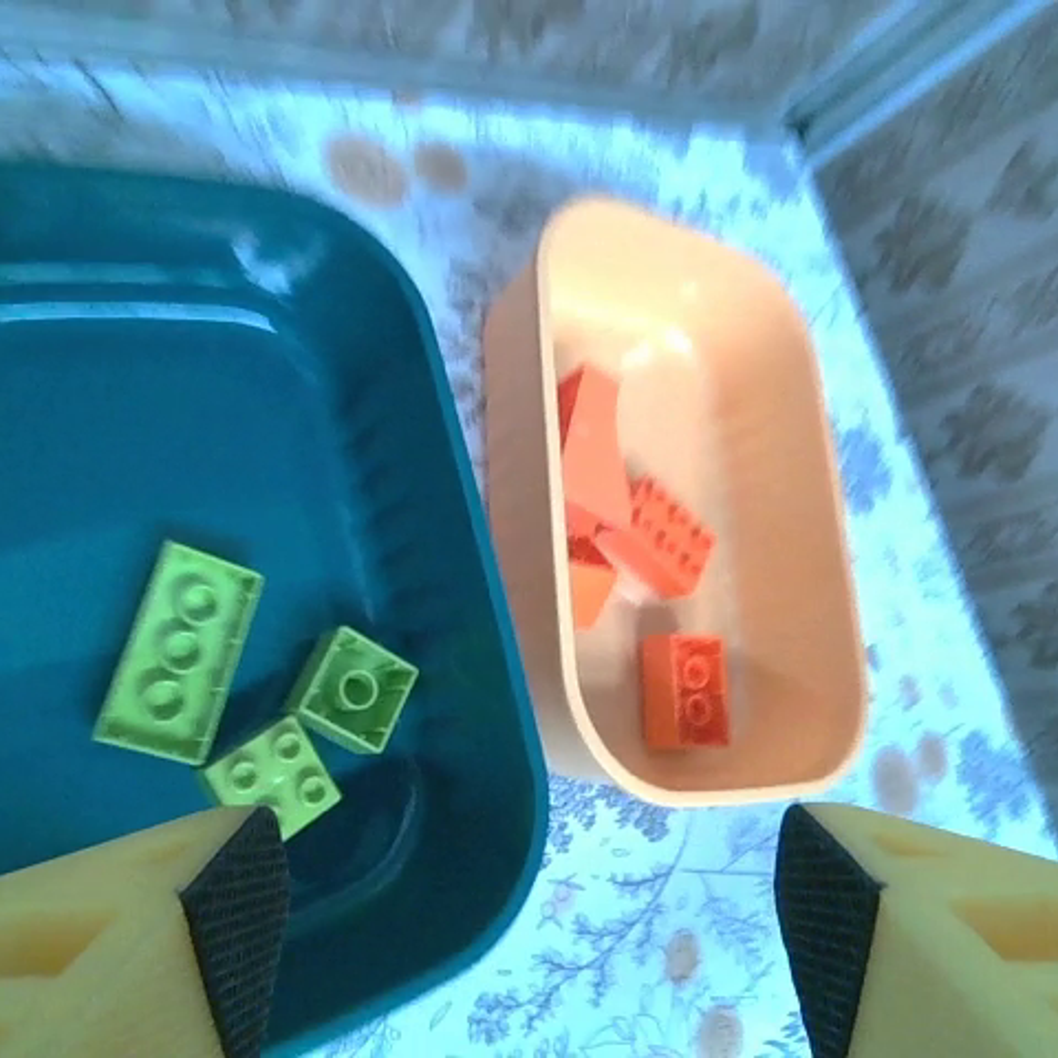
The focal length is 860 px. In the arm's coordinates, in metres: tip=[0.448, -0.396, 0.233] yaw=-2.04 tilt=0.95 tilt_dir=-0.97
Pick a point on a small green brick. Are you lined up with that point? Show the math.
Small green brick: at (166, 699)
Going straight down, the gripper lands at: (144, 842)
Offset right in the image ~ -0.001 m
Offset up in the image ~ 0.042 m
Image right, in the arm's axes = (cos(yaw), sin(yaw)) = (cos(-2.04), sin(-2.04)) = (-0.452, -0.892)
Image up, in the arm's axes = (-sin(yaw), cos(yaw)) = (0.892, -0.452)
Move = offset right * image right + offset up * image up = -0.001 * (-0.452, -0.892) + 0.042 * (0.892, -0.452) = (0.038, -0.018) m
Target = tip + move = (0.448, -0.396) + (0.038, -0.018) = (0.486, -0.414) m
Distance to move = sqrt(0.038**2 + (-0.018)**2) = 0.042 m
Lined up (within 0.02 m)? 0.042 >= 0.02, so no
